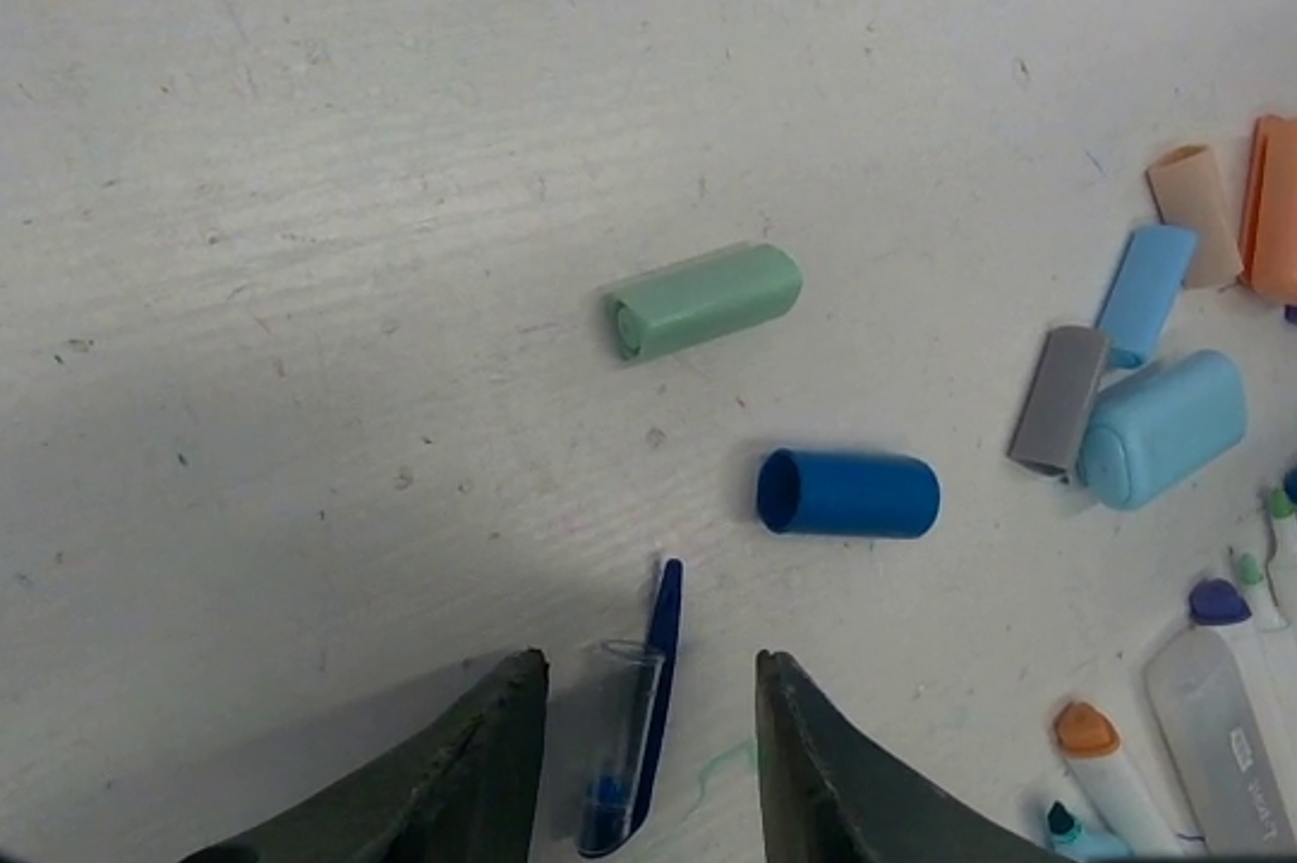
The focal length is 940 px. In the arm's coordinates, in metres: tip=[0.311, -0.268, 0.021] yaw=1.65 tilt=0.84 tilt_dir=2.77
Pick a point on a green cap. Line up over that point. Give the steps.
Green cap: at (741, 286)
Spot straight below the gripper: (624, 645)
Offset right in the image ≈ 0.016 m
Offset up in the image ≈ 0.060 m
Image right, in the arm's axes = (cos(yaw), sin(yaw)) = (cos(1.65), sin(1.65)) = (-0.079, 0.997)
Image up, in the arm's axes = (-sin(yaw), cos(yaw)) = (-0.997, -0.079)
Move = offset right × image right + offset up × image up = 0.016 × (-0.079, 0.997) + 0.060 × (-0.997, -0.079) = (-0.061, 0.011) m
New position = tip + move = (0.311, -0.268) + (-0.061, 0.011) = (0.250, -0.257) m
Length of the move = √((-0.061)² + 0.011²) = 0.062 m
Already lined up (within 0.02 m)? 0.062 ≥ 0.02, so no
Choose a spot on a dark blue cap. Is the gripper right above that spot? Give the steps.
Dark blue cap: at (1214, 598)
Spot straight below the gripper: (624, 645)
Offset right in the image ≈ 0.153 m
Offset up in the image ≈ -0.004 m
Image right, in the arm's axes = (cos(yaw), sin(yaw)) = (cos(1.65), sin(1.65)) = (-0.079, 0.997)
Image up, in the arm's axes = (-sin(yaw), cos(yaw)) = (-0.997, -0.079)
Move = offset right × image right + offset up × image up = 0.153 × (-0.079, 0.997) + (-0.004) × (-0.997, -0.079) = (-0.008, 0.153) m
New position = tip + move = (0.311, -0.268) + (-0.008, 0.153) = (0.303, -0.115) m
Length of the move = √((-0.008)² + 0.153²) = 0.153 m
Lined up (within 0.02 m)? 0.153 ≥ 0.02, so no
